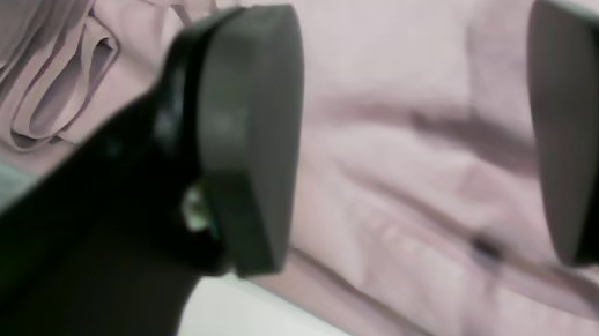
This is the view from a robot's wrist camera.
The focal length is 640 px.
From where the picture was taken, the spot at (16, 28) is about 26 centimeters away.
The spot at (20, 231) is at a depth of 7 centimeters.
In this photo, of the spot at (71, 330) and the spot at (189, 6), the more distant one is the spot at (189, 6).
